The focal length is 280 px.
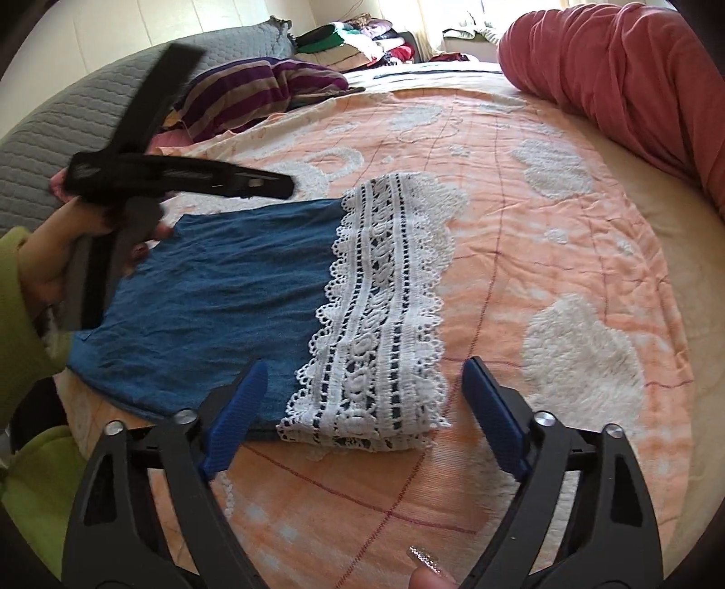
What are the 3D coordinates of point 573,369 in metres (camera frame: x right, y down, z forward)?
(0.101, 0.039, 0.101)

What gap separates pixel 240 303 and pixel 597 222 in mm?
285

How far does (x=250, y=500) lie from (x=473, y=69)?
136.1 centimetres

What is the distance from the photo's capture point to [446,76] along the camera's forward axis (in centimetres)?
76.1

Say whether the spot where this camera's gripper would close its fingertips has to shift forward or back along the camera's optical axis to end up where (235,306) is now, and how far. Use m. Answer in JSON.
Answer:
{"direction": "forward", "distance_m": 0.048}

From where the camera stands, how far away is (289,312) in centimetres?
16.4

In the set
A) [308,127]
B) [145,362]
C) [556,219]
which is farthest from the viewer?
[308,127]

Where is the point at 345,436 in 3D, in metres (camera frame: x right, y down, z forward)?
(-0.007, 0.059, 0.100)

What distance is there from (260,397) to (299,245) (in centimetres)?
12.8

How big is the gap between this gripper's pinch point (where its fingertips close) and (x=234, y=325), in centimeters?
9.3

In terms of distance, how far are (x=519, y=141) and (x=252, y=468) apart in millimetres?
427

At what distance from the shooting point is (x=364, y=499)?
89 mm

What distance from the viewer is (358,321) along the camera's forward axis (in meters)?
0.143

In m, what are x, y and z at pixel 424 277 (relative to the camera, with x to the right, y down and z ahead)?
(0.035, -0.006, 0.156)

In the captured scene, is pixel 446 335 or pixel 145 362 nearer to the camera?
pixel 446 335

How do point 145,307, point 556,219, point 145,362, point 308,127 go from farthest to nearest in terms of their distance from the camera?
point 308,127
point 145,307
point 556,219
point 145,362

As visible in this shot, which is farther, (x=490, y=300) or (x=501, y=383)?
(x=490, y=300)

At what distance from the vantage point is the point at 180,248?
26.3 cm

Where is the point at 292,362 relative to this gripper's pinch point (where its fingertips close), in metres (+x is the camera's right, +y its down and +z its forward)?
(-0.038, 0.002, 0.009)

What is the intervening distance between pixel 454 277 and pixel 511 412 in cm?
10.3

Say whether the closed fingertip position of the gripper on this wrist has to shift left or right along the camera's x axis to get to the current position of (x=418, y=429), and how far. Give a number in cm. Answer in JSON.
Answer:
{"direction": "right", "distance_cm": 1.9}

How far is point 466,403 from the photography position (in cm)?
10.7

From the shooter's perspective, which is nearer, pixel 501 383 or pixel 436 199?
pixel 501 383

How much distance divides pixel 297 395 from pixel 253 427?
28mm

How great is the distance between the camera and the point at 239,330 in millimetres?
162

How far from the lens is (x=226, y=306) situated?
0.180 m

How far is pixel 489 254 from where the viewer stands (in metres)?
0.169
